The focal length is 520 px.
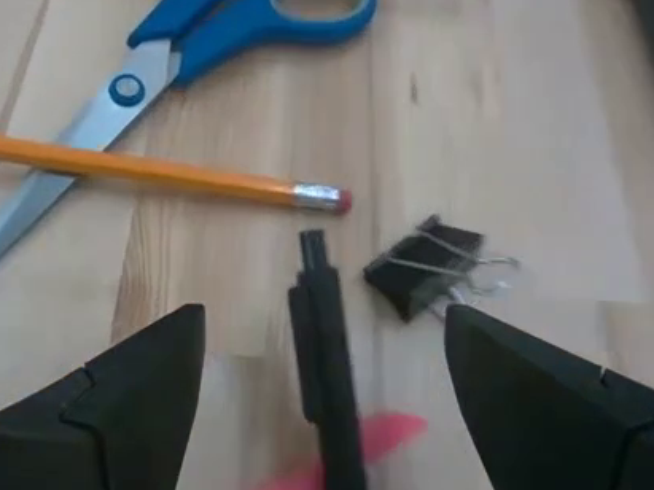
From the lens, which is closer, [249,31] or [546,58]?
[249,31]

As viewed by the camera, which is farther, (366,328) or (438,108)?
(438,108)

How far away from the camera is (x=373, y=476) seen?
0.145m

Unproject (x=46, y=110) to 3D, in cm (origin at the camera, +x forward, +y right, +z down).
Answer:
(16.0, -9.2, -4.4)

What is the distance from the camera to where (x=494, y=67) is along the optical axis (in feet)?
0.703

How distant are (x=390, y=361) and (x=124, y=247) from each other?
0.087 meters

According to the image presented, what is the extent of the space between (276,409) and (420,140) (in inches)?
4.25

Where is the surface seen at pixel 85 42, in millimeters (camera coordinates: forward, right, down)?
(173, -86, -72)

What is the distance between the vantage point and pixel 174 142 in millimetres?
167

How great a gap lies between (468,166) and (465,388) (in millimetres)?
111

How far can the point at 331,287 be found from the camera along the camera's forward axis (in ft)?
0.389

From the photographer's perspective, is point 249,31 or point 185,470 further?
point 249,31

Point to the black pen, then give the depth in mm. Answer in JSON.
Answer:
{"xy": [322, 361], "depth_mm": 115}

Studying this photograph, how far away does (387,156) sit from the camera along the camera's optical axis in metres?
0.186

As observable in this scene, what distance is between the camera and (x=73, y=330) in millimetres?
139

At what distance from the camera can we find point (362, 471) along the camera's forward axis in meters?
0.121

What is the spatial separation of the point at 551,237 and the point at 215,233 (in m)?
0.117

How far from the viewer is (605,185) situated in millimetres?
205
